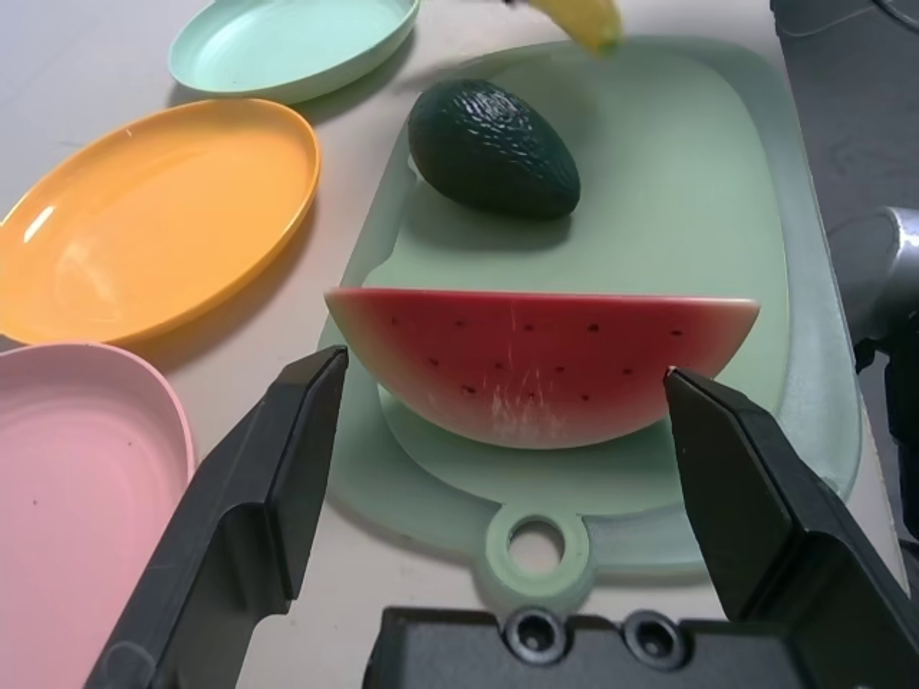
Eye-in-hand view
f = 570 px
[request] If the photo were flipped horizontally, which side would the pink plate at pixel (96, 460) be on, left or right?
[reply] Right
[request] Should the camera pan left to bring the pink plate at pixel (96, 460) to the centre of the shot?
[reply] Yes
